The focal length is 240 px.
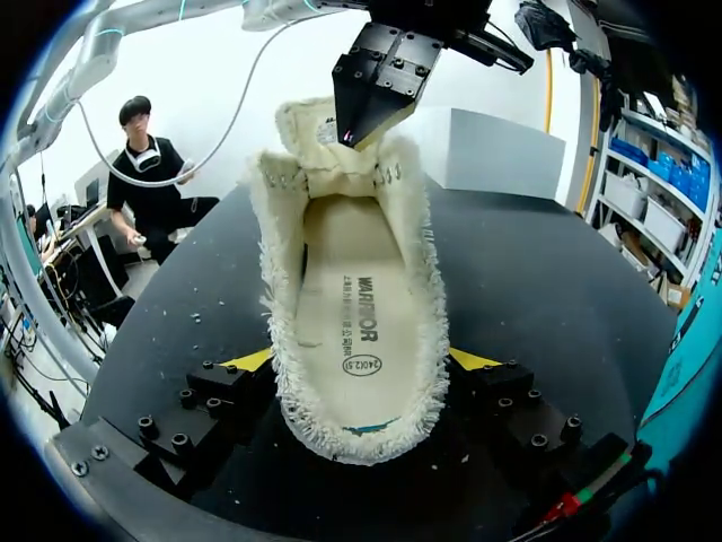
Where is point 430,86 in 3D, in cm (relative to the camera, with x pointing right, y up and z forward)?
(42.0, 112.9, 111.6)

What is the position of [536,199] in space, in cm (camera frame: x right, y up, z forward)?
(35.1, 14.0, 37.3)

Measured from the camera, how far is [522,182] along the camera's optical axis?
366 mm

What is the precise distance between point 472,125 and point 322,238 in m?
0.321

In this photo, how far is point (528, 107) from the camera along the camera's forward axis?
1122 mm

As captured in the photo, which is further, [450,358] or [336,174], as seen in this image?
[336,174]

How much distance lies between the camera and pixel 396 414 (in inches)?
3.19

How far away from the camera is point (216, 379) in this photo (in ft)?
0.207

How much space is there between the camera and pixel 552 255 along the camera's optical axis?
20.9 centimetres

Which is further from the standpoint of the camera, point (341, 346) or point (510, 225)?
point (510, 225)

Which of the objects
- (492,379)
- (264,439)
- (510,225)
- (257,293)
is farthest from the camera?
(510,225)

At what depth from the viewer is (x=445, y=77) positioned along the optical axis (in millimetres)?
1075

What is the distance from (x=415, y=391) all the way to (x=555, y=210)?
17.83 inches

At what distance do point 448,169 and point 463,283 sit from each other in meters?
0.256

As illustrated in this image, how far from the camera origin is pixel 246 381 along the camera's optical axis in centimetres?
7.1

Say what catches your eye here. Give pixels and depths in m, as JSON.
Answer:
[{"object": "printed insole", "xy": [355, 328], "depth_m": 0.117}, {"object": "tongue", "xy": [317, 125], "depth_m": 0.165}]

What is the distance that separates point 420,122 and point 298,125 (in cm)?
39.5

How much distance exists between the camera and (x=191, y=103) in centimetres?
98.6
